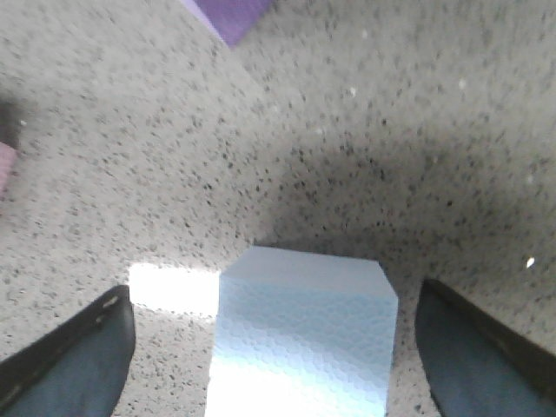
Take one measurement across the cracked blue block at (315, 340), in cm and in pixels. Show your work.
True size ≈ 5.7 cm
Opposite edges: (215, 329), (392, 349)
Apparent size = √((392 − 215)² + (349 − 329)²) = 178 px
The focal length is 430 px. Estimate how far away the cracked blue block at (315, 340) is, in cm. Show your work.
Depth = focal length × true size ÷ apparent size = 430 × 5.7 ÷ 178 = 13.8 cm
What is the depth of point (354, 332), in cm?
13.7
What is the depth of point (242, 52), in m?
0.20
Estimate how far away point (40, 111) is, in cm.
21.0
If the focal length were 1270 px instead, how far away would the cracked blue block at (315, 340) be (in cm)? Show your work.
Depth = focal length × true size ÷ apparent size = 1270 × 5.7 ÷ 178 = 40.7 cm
